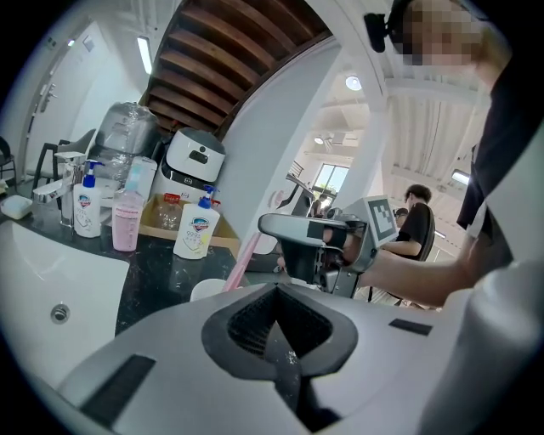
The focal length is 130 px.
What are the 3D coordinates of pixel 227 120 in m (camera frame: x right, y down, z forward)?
(-0.699, -1.508, 1.625)

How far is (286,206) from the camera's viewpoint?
3.943 ft

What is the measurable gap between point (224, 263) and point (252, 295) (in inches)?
12.32

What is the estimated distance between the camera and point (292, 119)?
714 mm

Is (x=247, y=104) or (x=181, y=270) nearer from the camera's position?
(x=181, y=270)

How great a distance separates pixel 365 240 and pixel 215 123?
7.445ft

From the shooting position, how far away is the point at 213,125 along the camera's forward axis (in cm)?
164.0

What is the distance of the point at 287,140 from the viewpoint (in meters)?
0.70

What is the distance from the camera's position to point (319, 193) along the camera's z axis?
19.100 feet

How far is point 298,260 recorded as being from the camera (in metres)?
0.19

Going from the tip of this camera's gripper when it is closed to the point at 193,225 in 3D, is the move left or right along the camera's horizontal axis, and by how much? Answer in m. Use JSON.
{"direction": "left", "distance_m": 0.195}

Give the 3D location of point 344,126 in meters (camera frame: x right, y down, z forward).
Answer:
(3.023, -3.907, 4.321)

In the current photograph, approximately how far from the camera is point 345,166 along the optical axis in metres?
5.17

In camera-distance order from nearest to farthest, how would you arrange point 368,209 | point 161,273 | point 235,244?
point 368,209
point 161,273
point 235,244

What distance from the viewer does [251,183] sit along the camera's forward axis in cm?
86.4

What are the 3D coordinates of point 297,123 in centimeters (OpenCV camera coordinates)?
(14.7, -58.1, 67.4)

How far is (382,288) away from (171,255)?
1.477 ft

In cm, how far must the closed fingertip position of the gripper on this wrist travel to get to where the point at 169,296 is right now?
23.0

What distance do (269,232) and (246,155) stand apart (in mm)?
1072

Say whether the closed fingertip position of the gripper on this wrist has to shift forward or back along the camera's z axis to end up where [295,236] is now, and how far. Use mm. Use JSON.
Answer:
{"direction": "forward", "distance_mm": 36}

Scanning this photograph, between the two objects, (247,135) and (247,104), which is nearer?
(247,135)

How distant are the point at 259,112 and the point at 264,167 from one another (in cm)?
88.9

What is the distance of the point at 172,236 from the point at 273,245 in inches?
36.00

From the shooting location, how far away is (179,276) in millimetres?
233

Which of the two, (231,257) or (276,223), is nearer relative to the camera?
(276,223)

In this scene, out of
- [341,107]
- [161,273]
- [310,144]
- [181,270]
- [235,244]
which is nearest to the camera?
[161,273]

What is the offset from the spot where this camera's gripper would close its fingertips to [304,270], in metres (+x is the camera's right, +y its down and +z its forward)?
(0.041, 0.027, 0.076)
